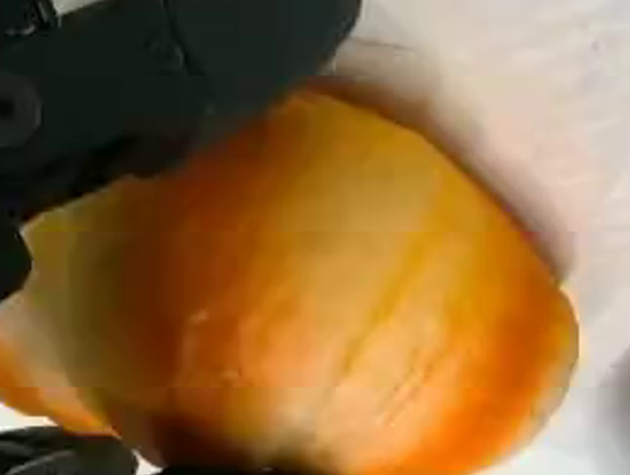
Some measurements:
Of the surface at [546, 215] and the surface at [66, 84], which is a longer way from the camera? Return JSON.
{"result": "surface at [546, 215]"}
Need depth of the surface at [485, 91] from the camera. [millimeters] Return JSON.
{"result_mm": 135}
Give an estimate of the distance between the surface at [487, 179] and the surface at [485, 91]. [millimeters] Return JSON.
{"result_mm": 19}
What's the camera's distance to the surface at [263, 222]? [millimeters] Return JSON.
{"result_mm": 110}
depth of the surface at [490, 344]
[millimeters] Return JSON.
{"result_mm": 131}
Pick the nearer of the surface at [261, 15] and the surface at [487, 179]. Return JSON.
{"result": "surface at [261, 15]"}
